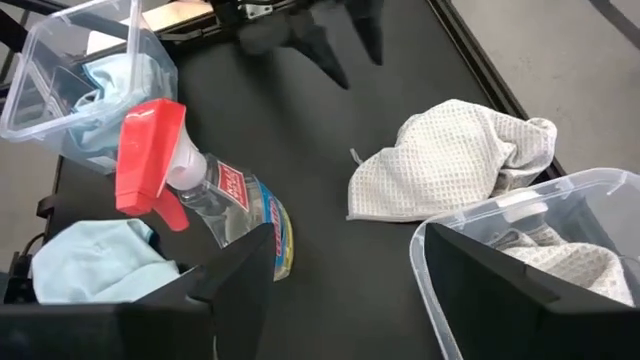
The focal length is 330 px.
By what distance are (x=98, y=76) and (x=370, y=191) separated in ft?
1.614

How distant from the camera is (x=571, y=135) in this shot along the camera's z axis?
1328 mm

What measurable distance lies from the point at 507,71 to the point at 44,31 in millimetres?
1688

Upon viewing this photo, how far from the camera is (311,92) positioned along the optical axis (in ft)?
1.772

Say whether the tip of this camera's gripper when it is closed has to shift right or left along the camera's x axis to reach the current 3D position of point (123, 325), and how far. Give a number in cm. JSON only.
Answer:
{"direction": "left", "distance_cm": 3.2}

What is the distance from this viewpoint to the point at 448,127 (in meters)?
0.408

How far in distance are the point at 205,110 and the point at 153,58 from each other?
11.2 centimetres

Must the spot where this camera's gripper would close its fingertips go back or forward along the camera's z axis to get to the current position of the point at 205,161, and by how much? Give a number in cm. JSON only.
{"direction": "forward", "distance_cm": 14.1}

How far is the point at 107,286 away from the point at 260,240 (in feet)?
1.484

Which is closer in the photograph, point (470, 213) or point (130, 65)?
point (470, 213)

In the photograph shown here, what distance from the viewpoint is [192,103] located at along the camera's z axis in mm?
586

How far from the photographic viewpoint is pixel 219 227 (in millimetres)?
289

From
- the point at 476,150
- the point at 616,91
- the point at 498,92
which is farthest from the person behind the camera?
the point at 616,91

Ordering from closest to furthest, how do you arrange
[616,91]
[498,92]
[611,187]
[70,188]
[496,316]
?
[496,316] → [611,187] → [498,92] → [70,188] → [616,91]

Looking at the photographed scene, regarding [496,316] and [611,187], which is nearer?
[496,316]

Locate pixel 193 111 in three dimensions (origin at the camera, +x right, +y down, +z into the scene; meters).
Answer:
(-0.229, -0.126, 0.577)

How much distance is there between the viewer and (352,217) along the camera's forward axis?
42.8 cm

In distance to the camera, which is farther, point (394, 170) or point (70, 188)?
point (70, 188)

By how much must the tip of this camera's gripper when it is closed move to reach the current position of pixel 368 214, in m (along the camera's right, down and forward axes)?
(0.051, 0.024, 0.313)

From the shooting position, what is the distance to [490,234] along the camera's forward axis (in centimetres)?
27.4

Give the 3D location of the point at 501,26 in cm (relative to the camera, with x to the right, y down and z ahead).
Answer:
(92.5, -79.6, 163.8)

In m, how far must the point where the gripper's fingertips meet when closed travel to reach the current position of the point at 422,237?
0.167

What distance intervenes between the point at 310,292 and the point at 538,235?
0.828 ft

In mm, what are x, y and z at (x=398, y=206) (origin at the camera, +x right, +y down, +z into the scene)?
(98, 31, 408)

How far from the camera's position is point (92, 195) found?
53.7 cm

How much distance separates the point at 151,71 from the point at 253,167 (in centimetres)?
21.8

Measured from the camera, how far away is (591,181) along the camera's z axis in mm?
254
